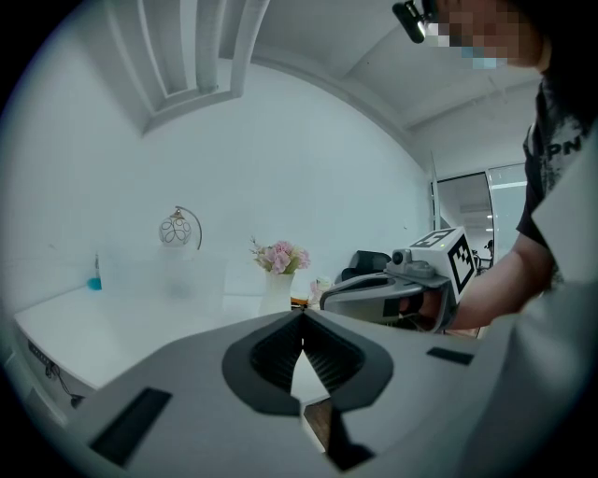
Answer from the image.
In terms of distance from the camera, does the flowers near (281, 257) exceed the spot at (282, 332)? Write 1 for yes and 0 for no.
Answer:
1
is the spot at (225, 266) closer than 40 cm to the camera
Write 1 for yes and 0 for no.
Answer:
0
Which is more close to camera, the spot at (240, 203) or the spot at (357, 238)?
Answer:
The spot at (240, 203), I think.
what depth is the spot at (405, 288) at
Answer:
13.0 cm or so.
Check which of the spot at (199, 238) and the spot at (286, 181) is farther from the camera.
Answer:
Farther: the spot at (286, 181)
